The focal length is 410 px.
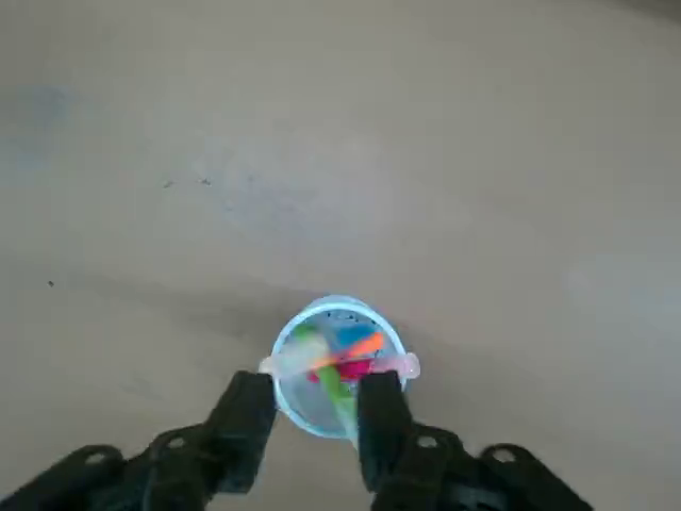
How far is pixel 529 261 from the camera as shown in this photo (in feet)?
1.206

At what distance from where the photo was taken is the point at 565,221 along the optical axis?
36.8 cm

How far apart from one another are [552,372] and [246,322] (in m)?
0.279

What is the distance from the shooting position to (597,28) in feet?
1.201

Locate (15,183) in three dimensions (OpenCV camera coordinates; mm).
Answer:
(-285, -66, 354)

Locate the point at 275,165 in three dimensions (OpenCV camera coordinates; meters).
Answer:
(-0.060, -0.083, 0.360)

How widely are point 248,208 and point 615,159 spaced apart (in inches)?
13.07

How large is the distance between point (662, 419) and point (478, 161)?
290mm

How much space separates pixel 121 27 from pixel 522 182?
378mm

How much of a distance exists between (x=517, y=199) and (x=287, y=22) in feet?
0.840

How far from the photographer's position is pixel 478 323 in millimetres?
367

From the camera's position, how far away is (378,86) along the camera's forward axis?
0.361 m

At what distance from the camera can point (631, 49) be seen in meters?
0.367

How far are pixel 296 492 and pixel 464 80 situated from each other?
396 mm

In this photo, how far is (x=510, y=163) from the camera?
14.40 inches

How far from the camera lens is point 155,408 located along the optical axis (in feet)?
1.180

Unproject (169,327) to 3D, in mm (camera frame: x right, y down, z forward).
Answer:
(-152, 59, 359)

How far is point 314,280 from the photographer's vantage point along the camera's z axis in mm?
362
